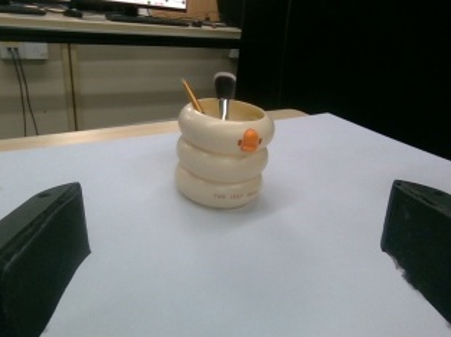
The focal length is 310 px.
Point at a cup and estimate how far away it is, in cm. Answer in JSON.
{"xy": [221, 147], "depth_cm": 29.7}
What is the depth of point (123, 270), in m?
0.248
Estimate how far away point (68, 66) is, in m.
1.373
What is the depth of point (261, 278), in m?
0.256
